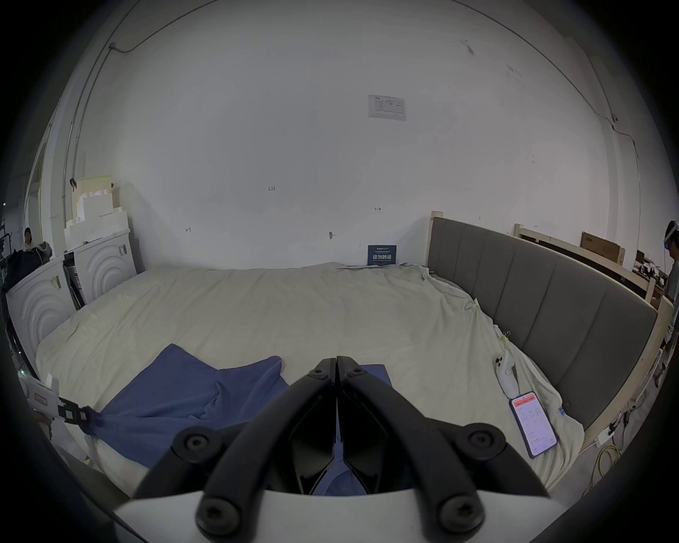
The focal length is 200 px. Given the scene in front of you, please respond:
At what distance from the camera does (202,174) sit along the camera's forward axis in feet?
3.238

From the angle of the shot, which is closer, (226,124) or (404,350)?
(404,350)

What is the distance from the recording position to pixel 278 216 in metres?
1.109

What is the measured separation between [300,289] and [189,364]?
0.536m

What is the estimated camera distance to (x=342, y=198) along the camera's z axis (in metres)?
1.091

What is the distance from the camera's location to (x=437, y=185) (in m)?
1.071

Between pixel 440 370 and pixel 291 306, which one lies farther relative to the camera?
pixel 291 306

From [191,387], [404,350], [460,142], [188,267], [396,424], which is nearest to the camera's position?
[396,424]

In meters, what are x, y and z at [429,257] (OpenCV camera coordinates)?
(0.512, -0.085, 1.070)

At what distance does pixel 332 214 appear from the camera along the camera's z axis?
3.681 feet

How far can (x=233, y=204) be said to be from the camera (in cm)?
106.9

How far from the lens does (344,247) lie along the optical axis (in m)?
1.189

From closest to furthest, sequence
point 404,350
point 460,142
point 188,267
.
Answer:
point 404,350
point 460,142
point 188,267

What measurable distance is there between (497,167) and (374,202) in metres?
0.992

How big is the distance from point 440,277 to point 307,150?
0.978 meters

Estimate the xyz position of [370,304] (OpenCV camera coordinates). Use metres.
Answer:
(0.109, 0.119, 0.716)

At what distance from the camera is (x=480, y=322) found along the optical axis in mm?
530

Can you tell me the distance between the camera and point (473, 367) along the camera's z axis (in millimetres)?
396

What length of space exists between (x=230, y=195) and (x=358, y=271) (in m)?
0.895

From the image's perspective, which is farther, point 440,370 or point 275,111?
point 275,111

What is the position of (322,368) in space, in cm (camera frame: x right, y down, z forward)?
(-0.9, 4.9, 9.4)

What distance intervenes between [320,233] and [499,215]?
1.297 metres

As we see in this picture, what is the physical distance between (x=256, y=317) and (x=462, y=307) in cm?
72.6
